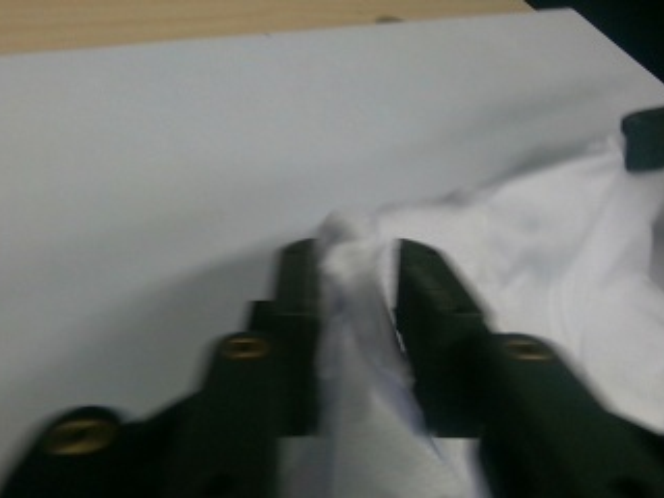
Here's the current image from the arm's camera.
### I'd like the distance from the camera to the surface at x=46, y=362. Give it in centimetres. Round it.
12 cm.

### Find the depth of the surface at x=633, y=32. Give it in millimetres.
513 mm.

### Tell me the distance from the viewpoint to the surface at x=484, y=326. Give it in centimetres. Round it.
8 cm.

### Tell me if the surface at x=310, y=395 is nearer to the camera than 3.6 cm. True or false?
False.

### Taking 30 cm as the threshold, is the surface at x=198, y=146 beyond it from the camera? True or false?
False.

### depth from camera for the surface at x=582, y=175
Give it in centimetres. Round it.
20 cm.

